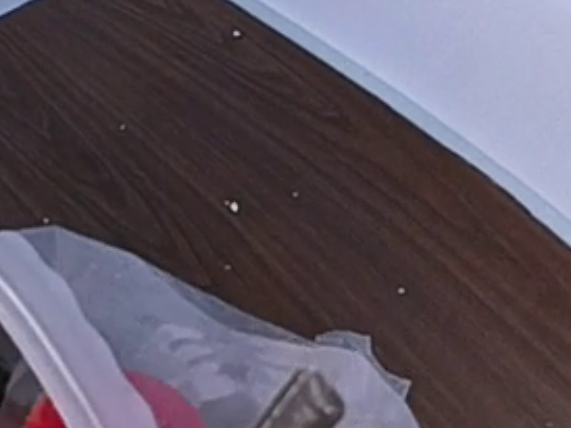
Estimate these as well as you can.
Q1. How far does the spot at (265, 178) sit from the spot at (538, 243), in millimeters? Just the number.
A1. 216

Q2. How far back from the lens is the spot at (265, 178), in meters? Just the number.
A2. 0.546

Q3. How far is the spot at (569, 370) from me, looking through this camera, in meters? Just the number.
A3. 0.454

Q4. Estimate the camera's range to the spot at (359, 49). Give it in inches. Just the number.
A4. 25.3

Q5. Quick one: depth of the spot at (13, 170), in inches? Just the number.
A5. 21.3

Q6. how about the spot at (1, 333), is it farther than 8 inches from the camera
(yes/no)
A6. No

